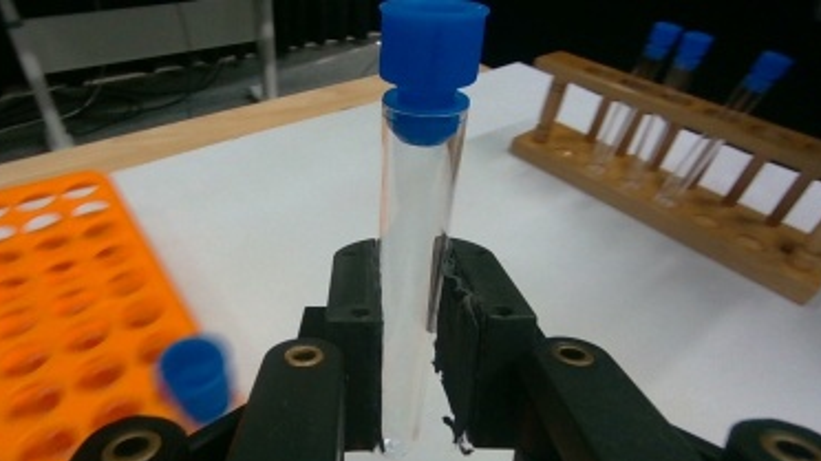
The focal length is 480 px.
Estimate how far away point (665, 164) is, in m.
0.428
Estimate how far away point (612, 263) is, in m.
0.329
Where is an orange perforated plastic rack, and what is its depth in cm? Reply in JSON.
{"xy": [40, 312], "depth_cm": 20.5}
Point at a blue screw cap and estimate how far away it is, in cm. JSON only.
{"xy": [696, 40], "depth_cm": 30.7}
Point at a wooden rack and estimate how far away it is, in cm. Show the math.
Location: (782, 256)
Endpoints: (661, 231), (706, 102)
Apparent size = sqrt((706 - 661)**2 + (231 - 102)**2) = 137 px
True size ~ 9.2 cm
Distance = focal length * true size / apparent size = 480 * 9.2 / 137 = 32.2 cm
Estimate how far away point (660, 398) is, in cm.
24.9
